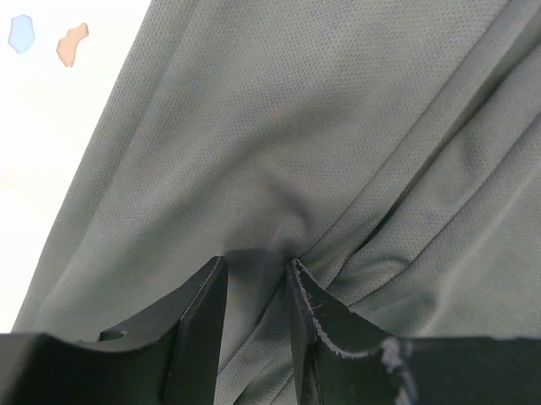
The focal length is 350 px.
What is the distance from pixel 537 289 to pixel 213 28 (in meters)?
0.16

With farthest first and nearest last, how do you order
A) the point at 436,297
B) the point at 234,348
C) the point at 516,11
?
the point at 234,348, the point at 436,297, the point at 516,11

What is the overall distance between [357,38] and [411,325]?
0.11m

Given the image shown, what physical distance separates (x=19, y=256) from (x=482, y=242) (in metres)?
0.21

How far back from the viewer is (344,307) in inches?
3.59

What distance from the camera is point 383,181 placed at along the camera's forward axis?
0.415ft

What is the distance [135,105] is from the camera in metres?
0.14

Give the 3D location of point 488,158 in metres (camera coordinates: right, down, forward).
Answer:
(0.076, -0.015, 0.118)

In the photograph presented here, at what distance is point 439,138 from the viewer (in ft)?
0.40

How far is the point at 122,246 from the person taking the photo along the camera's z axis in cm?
15.1

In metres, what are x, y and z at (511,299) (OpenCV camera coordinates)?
(0.094, 0.038, 0.131)

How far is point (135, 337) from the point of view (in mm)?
69

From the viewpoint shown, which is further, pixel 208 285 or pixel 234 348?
pixel 234 348

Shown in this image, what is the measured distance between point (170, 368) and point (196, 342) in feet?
0.07

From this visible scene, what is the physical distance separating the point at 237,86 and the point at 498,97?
0.09 m

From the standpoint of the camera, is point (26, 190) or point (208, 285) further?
point (26, 190)

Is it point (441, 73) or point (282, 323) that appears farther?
point (282, 323)

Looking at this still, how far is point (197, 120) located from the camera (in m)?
0.13

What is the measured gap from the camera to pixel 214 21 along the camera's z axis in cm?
12.3

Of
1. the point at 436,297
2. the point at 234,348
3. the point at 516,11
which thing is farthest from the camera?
the point at 234,348

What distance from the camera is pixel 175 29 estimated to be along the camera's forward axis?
0.408 ft

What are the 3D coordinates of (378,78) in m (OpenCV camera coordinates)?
(0.036, -0.042, 0.116)

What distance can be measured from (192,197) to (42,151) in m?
0.07
